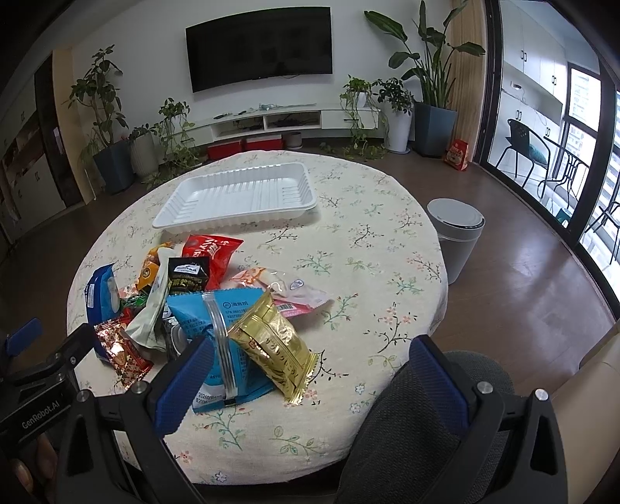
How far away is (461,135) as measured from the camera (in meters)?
1.727

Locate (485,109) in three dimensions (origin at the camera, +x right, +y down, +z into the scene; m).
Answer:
(1.792, -1.625, 1.509)

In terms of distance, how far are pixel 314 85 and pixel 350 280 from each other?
2250 millimetres

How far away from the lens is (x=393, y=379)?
0.568 ft

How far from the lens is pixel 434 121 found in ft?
5.315

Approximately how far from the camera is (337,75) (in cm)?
165.2

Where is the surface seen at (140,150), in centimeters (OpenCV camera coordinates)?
(-159.5, -111.4, 161.1)

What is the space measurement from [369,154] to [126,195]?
2.286 meters

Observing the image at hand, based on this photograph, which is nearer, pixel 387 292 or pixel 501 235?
pixel 387 292

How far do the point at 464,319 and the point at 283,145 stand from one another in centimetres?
202.8

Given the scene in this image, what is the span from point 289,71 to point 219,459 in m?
2.420

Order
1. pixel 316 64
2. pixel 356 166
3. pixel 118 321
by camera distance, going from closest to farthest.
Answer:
pixel 118 321 → pixel 356 166 → pixel 316 64

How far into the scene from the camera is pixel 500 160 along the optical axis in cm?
173.5

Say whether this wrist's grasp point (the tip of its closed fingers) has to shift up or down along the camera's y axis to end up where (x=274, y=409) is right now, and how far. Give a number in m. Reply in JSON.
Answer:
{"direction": "down", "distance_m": 0.074}

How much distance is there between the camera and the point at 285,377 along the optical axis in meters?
0.171

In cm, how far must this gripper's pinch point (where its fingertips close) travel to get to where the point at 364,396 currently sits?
9.0

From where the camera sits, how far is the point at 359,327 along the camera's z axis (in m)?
0.220

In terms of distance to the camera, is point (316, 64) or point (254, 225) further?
point (316, 64)

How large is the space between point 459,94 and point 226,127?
2.290 metres

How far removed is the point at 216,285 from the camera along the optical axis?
24.5 centimetres

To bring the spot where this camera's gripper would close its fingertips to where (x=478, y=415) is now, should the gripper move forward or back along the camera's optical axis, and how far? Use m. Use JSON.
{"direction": "back", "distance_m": 0.081}

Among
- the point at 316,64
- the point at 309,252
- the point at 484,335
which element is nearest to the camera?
the point at 309,252

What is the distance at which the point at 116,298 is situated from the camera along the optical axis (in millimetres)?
190

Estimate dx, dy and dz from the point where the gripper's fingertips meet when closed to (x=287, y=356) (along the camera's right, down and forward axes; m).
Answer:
(-0.019, 0.031, 0.046)

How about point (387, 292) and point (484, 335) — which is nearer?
point (387, 292)

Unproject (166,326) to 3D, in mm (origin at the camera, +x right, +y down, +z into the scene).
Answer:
(-127, 51, 179)

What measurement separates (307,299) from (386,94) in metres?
2.206
